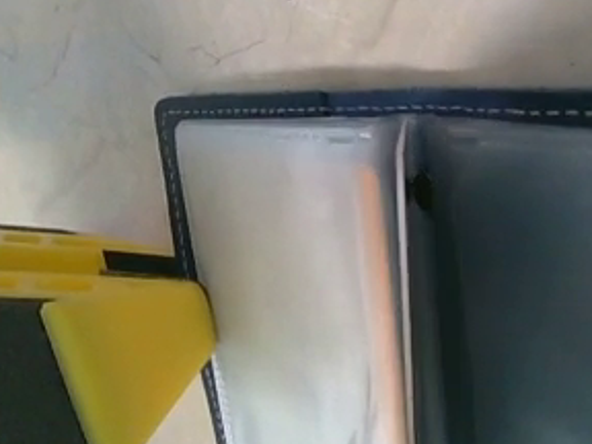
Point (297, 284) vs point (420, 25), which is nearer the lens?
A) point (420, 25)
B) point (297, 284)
A
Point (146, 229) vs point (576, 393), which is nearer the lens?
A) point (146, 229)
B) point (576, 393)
B
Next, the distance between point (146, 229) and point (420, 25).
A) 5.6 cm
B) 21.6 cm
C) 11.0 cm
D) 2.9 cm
C
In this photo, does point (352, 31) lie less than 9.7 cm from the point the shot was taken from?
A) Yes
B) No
B
